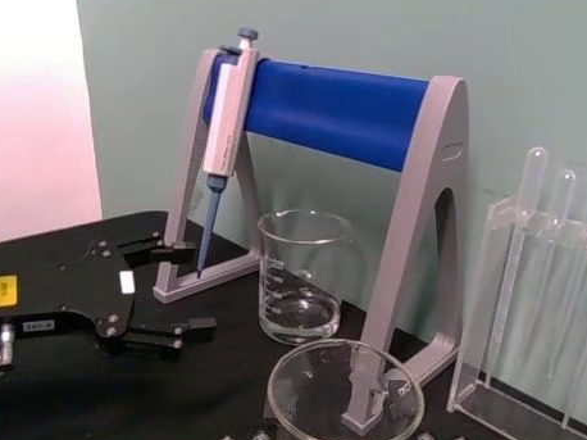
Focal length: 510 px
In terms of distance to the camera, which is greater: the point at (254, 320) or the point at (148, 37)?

The point at (148, 37).

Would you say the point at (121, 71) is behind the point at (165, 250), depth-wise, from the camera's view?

Yes.

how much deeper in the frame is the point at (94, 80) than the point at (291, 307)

0.485 meters.

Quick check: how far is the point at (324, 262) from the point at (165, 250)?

0.154 meters.

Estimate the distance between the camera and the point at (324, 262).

0.478 meters.

